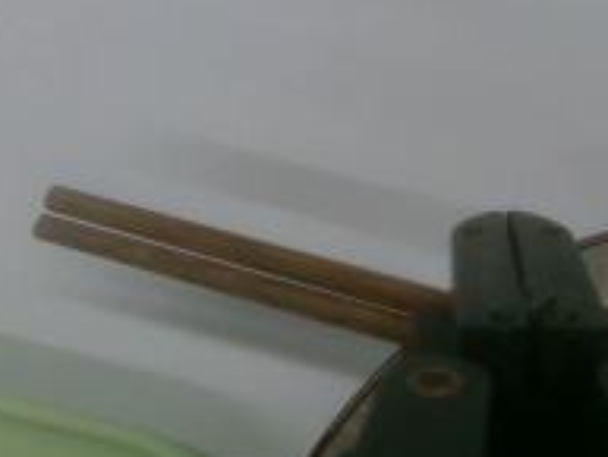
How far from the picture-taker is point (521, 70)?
0.516ft

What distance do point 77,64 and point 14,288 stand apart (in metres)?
0.054

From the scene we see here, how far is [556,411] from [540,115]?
0.329 feet

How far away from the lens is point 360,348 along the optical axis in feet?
0.507

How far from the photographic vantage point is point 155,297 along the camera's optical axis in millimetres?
164

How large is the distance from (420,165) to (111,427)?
88 millimetres

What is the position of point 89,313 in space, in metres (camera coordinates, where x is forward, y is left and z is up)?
(0.165, 0.046, -0.019)

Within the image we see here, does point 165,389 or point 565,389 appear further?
point 165,389

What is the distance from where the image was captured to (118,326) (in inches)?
6.45

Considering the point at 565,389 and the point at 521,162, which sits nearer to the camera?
the point at 565,389

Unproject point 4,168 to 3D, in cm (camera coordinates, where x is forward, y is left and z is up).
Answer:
(17.5, 6.7, 1.4)

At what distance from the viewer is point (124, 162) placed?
17.1 centimetres

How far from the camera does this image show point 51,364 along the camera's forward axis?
0.538 feet

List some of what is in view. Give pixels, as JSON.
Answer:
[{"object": "chopsticks", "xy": [234, 256]}]

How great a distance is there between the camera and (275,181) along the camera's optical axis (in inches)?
6.46

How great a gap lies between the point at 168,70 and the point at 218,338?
0.214 feet

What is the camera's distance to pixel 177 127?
170mm

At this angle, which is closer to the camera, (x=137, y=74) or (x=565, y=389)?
(x=565, y=389)
